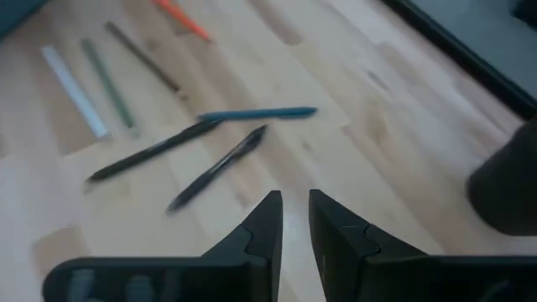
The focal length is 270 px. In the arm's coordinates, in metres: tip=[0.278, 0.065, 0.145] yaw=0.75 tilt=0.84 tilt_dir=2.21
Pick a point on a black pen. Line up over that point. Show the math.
Black pen: at (250, 142)
Going straight down, the gripper lands at: (259, 250)
Offset right in the image: about -0.013 m
Offset up in the image: about 0.116 m
Image right, in the arm's axes = (cos(yaw), sin(yaw)) = (cos(0.75), sin(0.75)) = (0.732, 0.682)
Image up, in the arm's axes = (-sin(yaw), cos(yaw)) = (-0.682, 0.732)
Move = offset right * image right + offset up * image up = -0.013 * (0.732, 0.682) + 0.116 * (-0.682, 0.732) = (-0.089, 0.076) m
Target = tip + move = (0.278, 0.065) + (-0.089, 0.076) = (0.189, 0.141) m
Distance to move = sqrt((-0.089)^2 + 0.076^2) = 0.117 m
Lined up to begin with (within 0.02 m)? 0.117 >= 0.02, so no
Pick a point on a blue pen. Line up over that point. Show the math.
Blue pen: at (295, 112)
Going straight down, the gripper lands at: (259, 250)
Offset right in the image: about 0.041 m
Offset up in the image: about 0.161 m
Image right, in the arm's axes = (cos(yaw), sin(yaw)) = (cos(0.75), sin(0.75)) = (0.732, 0.682)
Image up, in the arm's axes = (-sin(yaw), cos(yaw)) = (-0.682, 0.732)
Move = offset right * image right + offset up * image up = 0.041 * (0.732, 0.682) + 0.161 * (-0.682, 0.732) = (-0.080, 0.146) m
Target = tip + move = (0.278, 0.065) + (-0.080, 0.146) = (0.198, 0.211) m
Distance to move = sqrt((-0.080)^2 + 0.146^2) = 0.166 m
Lined up to begin with (within 0.02 m)? 0.166 >= 0.02, so no
